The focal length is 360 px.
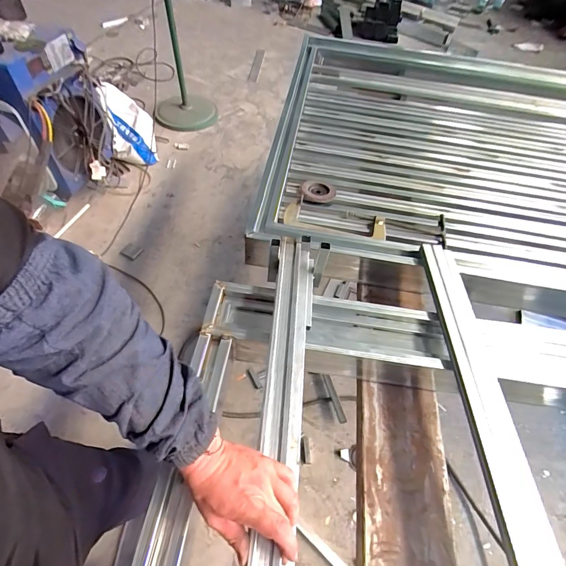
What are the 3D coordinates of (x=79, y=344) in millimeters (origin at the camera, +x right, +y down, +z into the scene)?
(-192, 58, 336)

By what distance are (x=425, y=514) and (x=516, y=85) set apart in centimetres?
172.5

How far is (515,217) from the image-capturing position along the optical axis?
0.929 m

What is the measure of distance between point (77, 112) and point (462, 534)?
2.179m

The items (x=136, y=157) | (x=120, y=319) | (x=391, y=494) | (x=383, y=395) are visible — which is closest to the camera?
(x=120, y=319)

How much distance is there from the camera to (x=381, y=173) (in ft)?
3.252

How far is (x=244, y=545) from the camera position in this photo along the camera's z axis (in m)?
0.413

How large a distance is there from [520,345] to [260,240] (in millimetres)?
556

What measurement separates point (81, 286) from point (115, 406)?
0.457 ft

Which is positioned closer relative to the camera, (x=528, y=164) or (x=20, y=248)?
(x=20, y=248)

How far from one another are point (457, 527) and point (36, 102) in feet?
6.961

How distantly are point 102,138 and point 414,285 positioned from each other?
172.7 cm

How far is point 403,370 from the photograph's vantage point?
65.2cm

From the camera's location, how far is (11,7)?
1.412 m

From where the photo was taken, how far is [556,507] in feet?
3.882

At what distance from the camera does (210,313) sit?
0.673 m

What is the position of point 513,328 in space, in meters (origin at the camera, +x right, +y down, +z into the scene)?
(0.451, 0.089, 0.695)

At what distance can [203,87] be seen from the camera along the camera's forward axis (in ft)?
8.096

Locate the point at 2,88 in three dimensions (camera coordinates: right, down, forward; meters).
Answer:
(-1.055, -0.732, 1.341)

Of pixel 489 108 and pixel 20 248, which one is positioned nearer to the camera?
pixel 20 248

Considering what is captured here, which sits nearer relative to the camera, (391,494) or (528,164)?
(391,494)

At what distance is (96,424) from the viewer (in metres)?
1.257

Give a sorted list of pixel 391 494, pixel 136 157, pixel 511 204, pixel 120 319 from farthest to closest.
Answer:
pixel 136 157 → pixel 511 204 → pixel 391 494 → pixel 120 319
